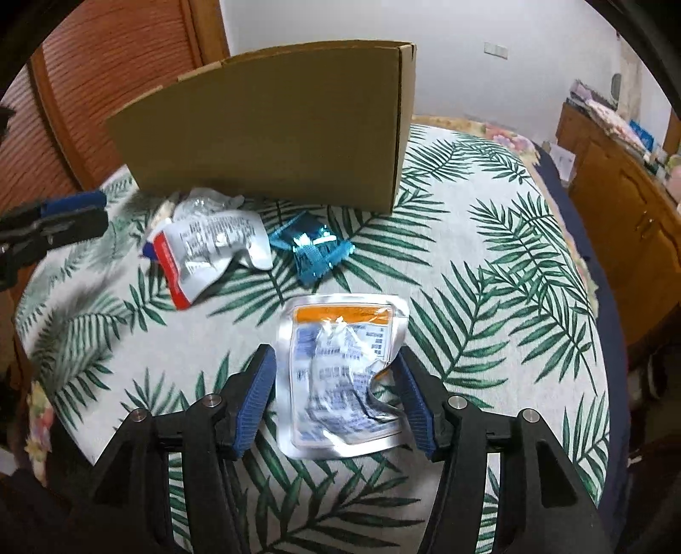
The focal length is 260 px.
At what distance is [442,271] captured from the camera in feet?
0.525

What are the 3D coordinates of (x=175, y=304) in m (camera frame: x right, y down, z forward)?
(-0.109, 0.015, 0.158)

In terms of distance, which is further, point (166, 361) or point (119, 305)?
point (119, 305)

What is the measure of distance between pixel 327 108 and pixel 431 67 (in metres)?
1.871

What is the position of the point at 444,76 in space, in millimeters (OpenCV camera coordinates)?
(771, -1411, 1266)

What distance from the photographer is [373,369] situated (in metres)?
0.109

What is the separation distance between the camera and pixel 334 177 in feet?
0.587

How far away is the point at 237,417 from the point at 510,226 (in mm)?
228

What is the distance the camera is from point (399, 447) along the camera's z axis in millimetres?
103

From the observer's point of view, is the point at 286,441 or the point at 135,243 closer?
the point at 286,441

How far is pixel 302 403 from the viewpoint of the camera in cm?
10.8

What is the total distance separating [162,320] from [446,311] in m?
0.185

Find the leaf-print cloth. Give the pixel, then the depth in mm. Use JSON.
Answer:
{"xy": [489, 272], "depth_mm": 156}

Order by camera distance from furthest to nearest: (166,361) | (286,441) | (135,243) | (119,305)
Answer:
(135,243) → (119,305) → (166,361) → (286,441)

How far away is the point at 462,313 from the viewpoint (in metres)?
0.141

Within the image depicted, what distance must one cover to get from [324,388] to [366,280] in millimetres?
76

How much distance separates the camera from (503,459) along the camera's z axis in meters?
0.058

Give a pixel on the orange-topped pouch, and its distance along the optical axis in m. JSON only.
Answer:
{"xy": [340, 375], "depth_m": 0.108}

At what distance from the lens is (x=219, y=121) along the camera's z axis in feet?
0.509
